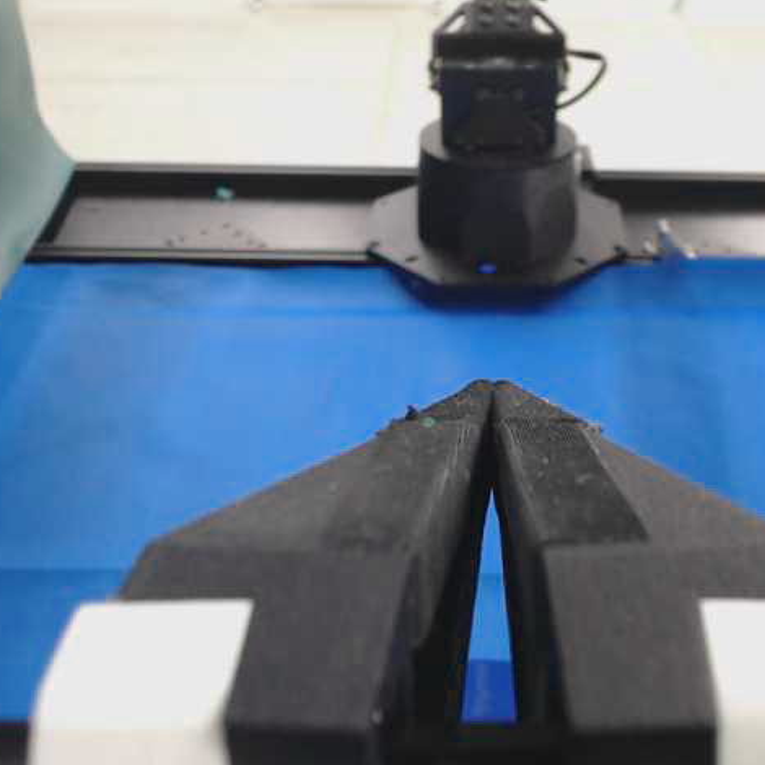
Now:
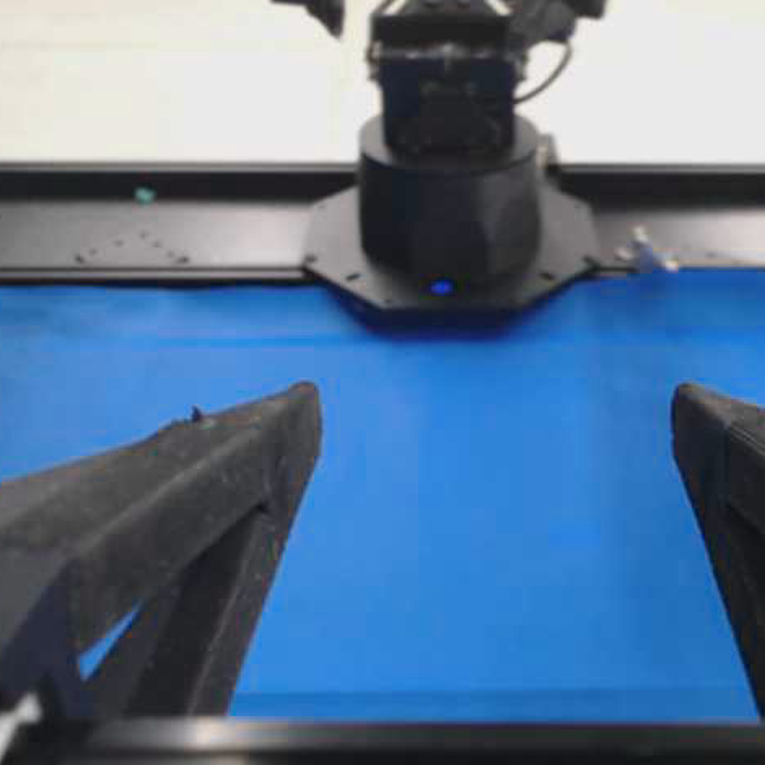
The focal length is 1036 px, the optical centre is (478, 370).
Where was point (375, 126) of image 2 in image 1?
[434, 128]
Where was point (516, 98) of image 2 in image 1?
[558, 104]
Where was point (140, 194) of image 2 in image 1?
[221, 192]
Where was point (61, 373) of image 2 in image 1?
[160, 334]
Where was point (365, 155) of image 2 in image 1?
[425, 153]
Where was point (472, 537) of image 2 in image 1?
hidden
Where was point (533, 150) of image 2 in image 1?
[571, 152]
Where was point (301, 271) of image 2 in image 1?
[366, 254]
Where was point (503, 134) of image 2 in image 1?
[546, 135]
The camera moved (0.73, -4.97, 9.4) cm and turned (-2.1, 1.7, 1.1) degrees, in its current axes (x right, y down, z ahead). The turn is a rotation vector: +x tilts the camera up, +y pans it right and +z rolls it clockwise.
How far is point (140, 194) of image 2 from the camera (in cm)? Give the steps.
In image 1: (221, 192)
Lens distortion: small
With the camera's turn undone = (221, 192) rotated by (2.1, -1.7, -1.1) degrees = (182, 156)
Parallax in x = 182 - 140 = 42 px
Pixels from centre = 182 - 478 = -296 px
Depth = (focal length * move right - pixels from centre * move ahead) / parallax = (1036 * 0.73 - (-296) * 9.4) / 42 = (756.28 - (-2782.4)) / 42 = 3538.68 / 42 = 84.3 cm
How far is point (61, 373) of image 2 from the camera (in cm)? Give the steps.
In image 1: (160, 334)
Lens distortion: small
With the camera's turn undone = (160, 334) rotated by (2.1, -1.7, -1.1) degrees = (124, 302)
Parallax in y = 302 - 373 = -71 px
Pixels from centre = 302 - 370 = -68 px
Depth = (focal length * move down - pixels from centre * move ahead) / parallax = (1036 * (-4.97) - (-68) * 9.4) / (-71) = (-5148.92 - (-639.2)) / (-71) = -4509.72 / (-71) = 63.5 cm
